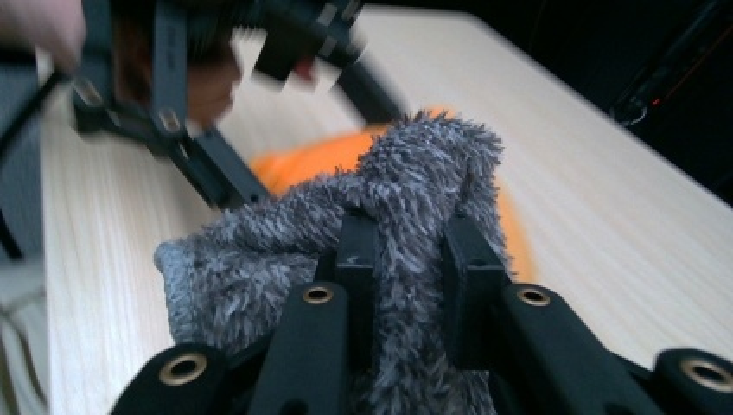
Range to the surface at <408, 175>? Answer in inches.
Around 3.5 inches.

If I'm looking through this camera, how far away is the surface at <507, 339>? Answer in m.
That's 0.064 meters.

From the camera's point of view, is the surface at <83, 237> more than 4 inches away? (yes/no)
yes

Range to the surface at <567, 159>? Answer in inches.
About 15.8 inches.

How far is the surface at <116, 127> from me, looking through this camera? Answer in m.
Roughly 0.124 meters.

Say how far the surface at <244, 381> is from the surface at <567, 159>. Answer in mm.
422 millimeters or so.

